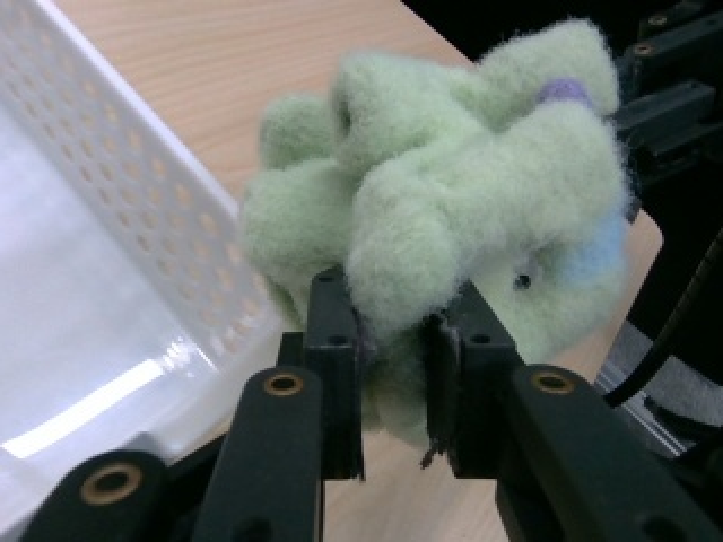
### depth of pixel x=593, y=342 relative to pixel x=575, y=245, how much more
Answer in centimeters. Reply in plain English.
From the camera, pixel x=593, y=342 is more distant than pixel x=575, y=245 by 24.1 cm.

### How much further from the lens than pixel x=586, y=55 is pixel x=118, y=412? Answer in centimeters. Reply in plain English.
The depth gap between pixel x=586, y=55 and the farther pixel x=118, y=412 is 6.6 cm.

### Which one is more in the foreground, pixel x=636, y=346 or pixel x=547, y=301? Reply in plain English.
Of pixel x=636, y=346 and pixel x=547, y=301, the shallower in depth is pixel x=547, y=301.

### Along the viewing direction, how far away is pixel x=193, y=254? Answer in centimeters. Reply in plain English.
The picture puts pixel x=193, y=254 at a depth of 19.1 cm.

### Between pixel x=593, y=342 and pixel x=547, y=301, how far is it? Answer in centimeters. Reply in plain English.
The segment joining pixel x=547, y=301 and pixel x=593, y=342 has a length of 26.8 cm.

